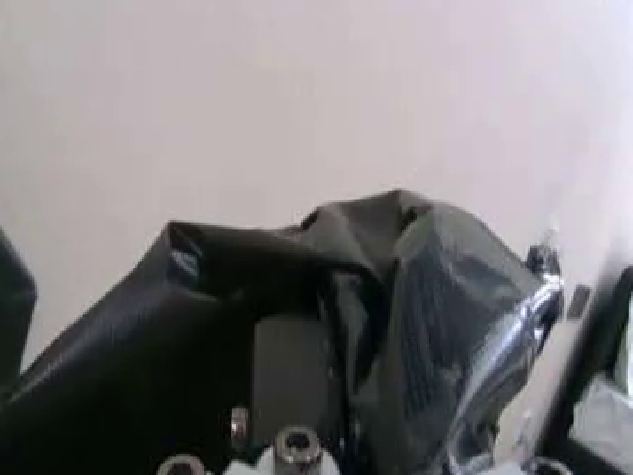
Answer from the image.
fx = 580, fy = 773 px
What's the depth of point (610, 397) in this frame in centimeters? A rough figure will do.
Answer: 210
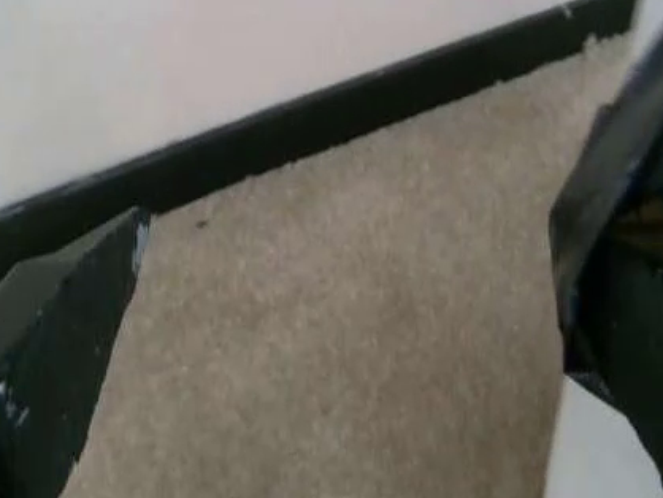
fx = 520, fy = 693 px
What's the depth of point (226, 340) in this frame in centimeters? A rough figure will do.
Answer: 40
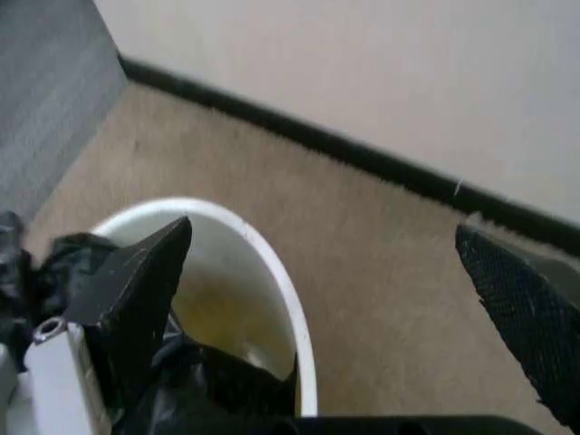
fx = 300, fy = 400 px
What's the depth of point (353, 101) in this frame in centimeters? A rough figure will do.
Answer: 49
